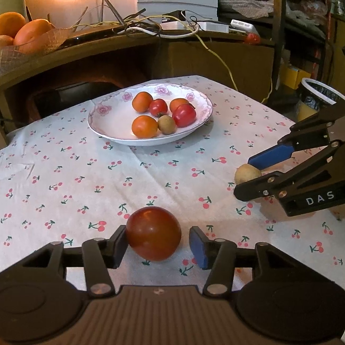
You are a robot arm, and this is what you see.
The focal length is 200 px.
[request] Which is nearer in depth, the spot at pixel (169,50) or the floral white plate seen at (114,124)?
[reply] The floral white plate seen at (114,124)
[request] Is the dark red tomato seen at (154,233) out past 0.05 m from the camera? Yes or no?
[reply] Yes
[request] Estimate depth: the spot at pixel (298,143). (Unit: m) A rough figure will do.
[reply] 0.17 m
